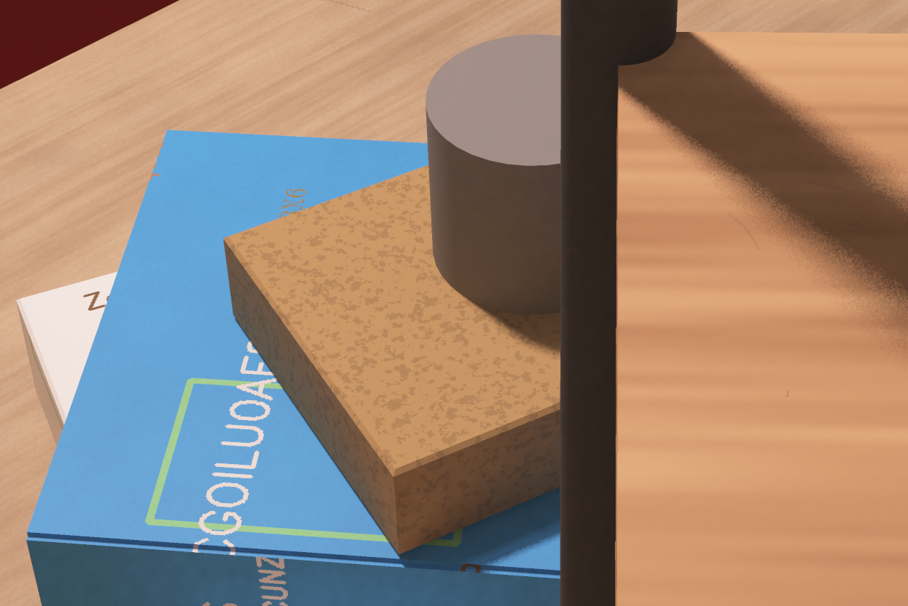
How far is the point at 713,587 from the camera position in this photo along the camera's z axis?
0.183 m

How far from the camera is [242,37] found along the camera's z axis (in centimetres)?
59.6

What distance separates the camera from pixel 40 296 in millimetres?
481

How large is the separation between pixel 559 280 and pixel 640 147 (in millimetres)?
175

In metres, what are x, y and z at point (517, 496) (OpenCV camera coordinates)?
(0.011, 0.034, 0.398)

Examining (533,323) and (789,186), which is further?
(533,323)

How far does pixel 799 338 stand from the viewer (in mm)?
205

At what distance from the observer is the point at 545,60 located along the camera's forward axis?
1.328ft

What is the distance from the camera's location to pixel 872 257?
0.697 feet

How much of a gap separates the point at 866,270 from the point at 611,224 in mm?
45

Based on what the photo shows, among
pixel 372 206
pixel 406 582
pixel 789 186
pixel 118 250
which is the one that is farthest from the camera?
pixel 118 250

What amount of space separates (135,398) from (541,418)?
0.083 metres

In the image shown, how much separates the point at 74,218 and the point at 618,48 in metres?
0.326

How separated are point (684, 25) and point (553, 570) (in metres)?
0.241

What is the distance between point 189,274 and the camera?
0.449m

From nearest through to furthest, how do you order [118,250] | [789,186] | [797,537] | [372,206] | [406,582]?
[797,537] → [789,186] → [406,582] → [372,206] → [118,250]

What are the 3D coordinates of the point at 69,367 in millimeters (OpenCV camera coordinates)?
(-79, 13, 464)

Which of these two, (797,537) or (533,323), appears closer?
(797,537)

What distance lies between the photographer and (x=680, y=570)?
7.27 inches

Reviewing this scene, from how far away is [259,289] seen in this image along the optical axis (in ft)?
1.359

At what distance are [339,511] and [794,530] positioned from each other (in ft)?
0.719

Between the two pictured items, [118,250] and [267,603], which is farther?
[118,250]

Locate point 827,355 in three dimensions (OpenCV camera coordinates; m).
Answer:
(0.034, 0.005, 0.203)
